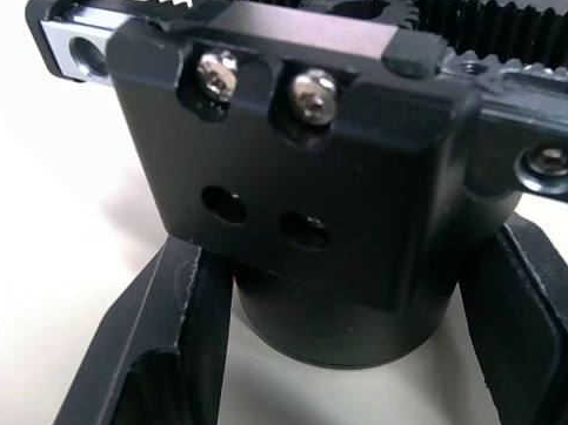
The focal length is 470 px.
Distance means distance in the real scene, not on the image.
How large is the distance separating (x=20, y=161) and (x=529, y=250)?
0.135m

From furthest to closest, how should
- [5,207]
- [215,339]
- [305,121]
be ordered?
[5,207] > [215,339] > [305,121]

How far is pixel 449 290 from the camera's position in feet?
0.258

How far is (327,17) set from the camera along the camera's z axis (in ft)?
0.173

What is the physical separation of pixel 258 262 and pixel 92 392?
1.00 inches

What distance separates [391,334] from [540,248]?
28mm

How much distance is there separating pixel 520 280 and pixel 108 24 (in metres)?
0.066

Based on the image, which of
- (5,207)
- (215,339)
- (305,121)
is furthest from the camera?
(5,207)

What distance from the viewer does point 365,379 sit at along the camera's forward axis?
88 millimetres

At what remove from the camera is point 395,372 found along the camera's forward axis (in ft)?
0.293

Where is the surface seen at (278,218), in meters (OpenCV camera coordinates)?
(-0.001, 0.001, 0.057)

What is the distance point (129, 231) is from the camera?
115mm

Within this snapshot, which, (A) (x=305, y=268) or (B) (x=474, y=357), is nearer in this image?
(A) (x=305, y=268)

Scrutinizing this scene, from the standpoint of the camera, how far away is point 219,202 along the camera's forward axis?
0.202 ft

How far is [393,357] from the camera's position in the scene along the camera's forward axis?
8.8cm

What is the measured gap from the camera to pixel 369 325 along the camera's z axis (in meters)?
0.075

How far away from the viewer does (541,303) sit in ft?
0.198

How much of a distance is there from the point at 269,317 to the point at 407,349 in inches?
1.08

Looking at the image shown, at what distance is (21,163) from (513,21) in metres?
0.132

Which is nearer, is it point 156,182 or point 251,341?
point 156,182

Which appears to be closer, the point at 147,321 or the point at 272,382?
the point at 147,321

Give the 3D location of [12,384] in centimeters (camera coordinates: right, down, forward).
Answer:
(-5.1, 3.2, 9.0)

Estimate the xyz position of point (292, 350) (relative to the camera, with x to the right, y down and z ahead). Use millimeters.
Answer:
(2, 26, 89)
